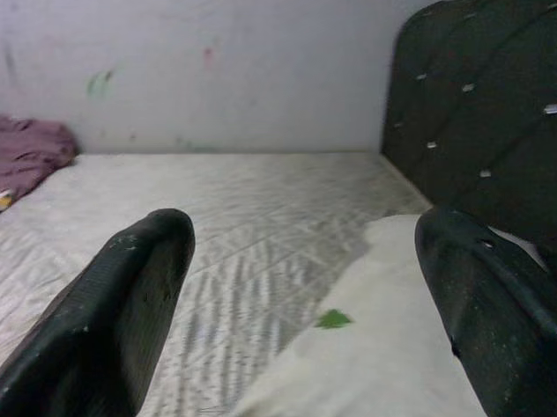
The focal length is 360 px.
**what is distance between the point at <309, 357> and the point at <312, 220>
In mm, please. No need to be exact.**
559 mm

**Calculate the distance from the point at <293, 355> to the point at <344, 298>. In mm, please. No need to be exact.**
113 mm

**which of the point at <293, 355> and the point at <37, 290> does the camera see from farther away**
the point at <37, 290>

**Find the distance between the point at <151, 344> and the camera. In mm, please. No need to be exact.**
77 mm

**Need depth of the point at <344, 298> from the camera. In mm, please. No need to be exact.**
501 mm

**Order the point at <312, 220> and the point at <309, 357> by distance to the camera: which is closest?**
the point at <309, 357>

